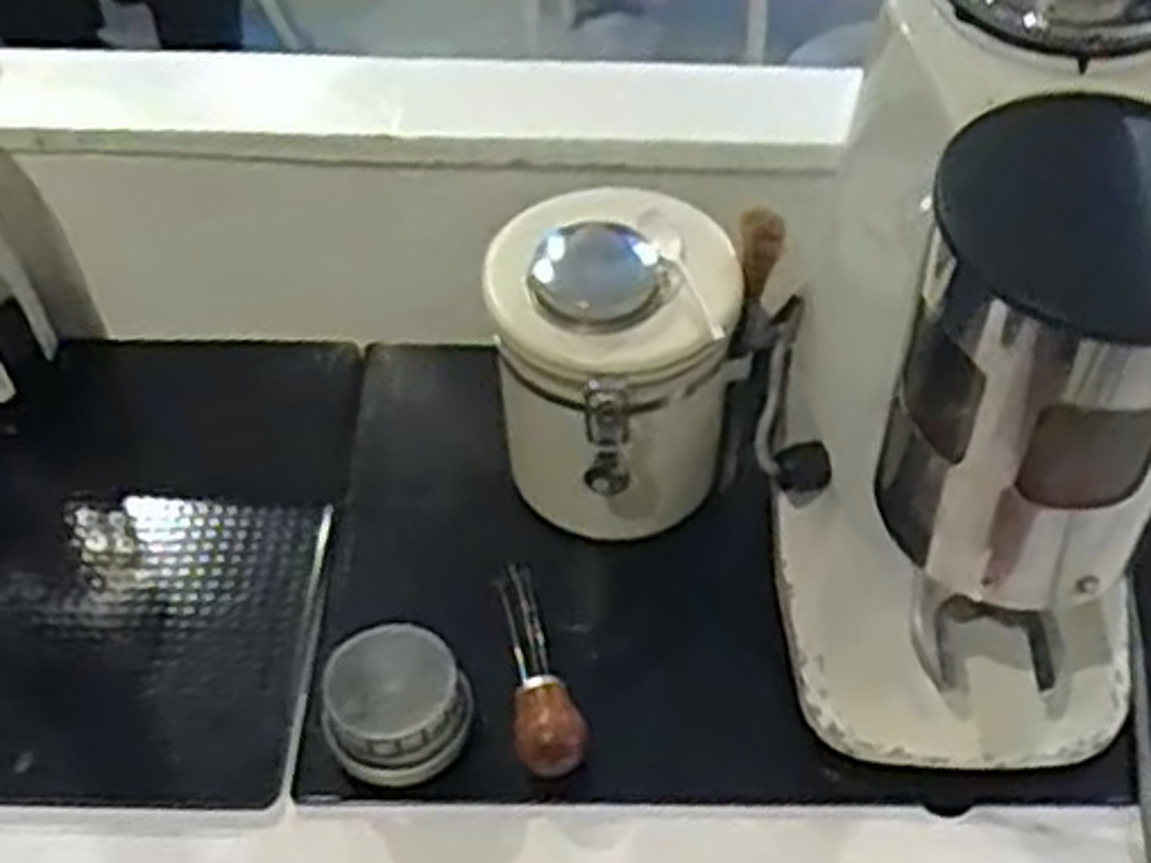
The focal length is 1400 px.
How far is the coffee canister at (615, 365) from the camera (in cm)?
72.0
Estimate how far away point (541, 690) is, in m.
0.689
